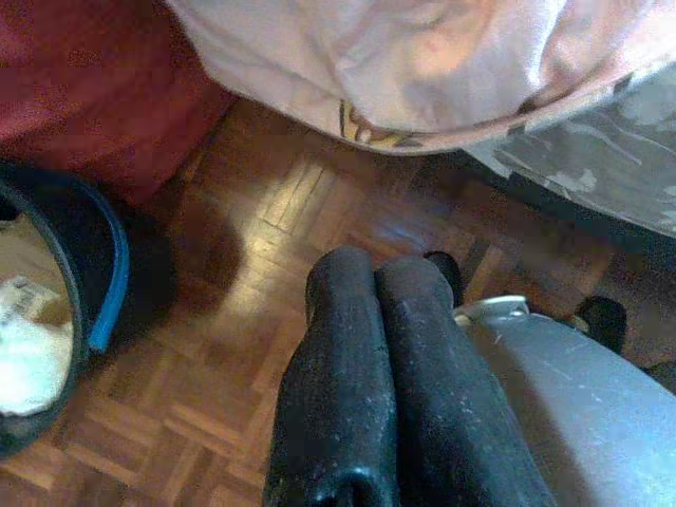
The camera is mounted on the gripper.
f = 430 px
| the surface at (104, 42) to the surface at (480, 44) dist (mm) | 311 |
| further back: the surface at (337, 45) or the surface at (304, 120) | surface at (304, 120) |
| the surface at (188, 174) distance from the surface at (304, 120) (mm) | 330 |
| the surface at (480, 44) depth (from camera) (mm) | 213 |
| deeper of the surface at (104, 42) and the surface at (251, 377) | surface at (251, 377) |
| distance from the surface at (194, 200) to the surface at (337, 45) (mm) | 435 |
